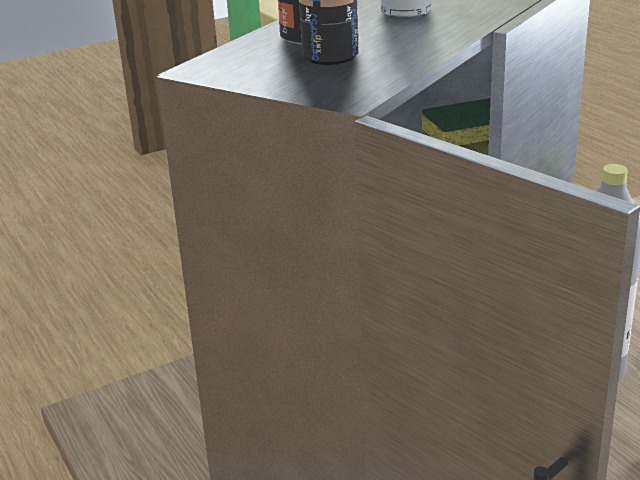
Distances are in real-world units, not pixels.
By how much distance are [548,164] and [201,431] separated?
57.2 centimetres

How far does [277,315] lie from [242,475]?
0.244 meters

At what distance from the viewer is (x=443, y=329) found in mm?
789

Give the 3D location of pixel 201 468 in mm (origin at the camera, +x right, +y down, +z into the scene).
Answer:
(-151, 292, 1241)

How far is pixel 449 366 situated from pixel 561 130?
18.60 inches

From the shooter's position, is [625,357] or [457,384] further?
[625,357]

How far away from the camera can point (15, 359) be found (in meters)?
2.923

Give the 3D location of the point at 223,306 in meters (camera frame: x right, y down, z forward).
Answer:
(-0.097, 0.067, 0.974)

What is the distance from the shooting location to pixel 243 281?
94.2 centimetres

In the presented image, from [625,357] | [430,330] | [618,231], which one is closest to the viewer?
[618,231]

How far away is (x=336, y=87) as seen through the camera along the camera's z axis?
0.841 m

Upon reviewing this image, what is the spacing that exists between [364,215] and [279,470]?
0.363 meters

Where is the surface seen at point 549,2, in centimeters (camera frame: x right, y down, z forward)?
(24.5, -25.4, 104.0)

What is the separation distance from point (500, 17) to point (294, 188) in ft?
1.033

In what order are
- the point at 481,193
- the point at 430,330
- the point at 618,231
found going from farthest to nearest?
1. the point at 430,330
2. the point at 481,193
3. the point at 618,231

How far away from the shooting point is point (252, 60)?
916 mm

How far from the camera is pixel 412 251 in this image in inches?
30.76

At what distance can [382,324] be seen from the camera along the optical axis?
33.28 inches

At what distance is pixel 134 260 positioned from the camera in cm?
341.8

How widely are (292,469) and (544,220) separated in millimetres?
477

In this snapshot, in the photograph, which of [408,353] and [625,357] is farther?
[625,357]

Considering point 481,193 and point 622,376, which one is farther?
point 622,376

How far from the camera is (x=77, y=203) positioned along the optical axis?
3.838 meters
